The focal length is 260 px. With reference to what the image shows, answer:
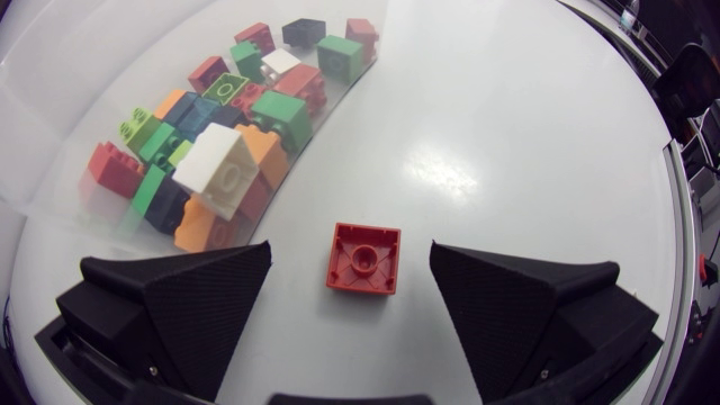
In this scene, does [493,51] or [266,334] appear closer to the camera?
[266,334]

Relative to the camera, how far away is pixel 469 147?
167mm

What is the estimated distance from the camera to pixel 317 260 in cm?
13.7

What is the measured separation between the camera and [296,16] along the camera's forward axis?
0.297 feet

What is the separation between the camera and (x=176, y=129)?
68mm

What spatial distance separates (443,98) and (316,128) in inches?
4.18

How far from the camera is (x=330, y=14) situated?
111 millimetres

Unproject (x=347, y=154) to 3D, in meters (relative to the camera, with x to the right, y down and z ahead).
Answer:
(-0.002, -0.019, 0.168)

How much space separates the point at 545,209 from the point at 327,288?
0.155 metres

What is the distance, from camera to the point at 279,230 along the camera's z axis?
0.479 ft

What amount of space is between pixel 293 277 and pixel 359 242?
0.043 m

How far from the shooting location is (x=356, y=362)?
0.109 m

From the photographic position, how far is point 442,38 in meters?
0.238

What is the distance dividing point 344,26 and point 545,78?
0.788 ft

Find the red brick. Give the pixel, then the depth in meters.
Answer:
(365, 258), 0.120 meters

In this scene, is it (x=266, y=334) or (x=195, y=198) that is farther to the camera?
(x=266, y=334)

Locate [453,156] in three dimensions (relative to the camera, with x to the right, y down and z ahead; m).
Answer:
(0.072, -0.018, 0.164)

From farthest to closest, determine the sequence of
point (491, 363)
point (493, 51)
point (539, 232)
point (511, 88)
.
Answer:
point (493, 51), point (511, 88), point (539, 232), point (491, 363)
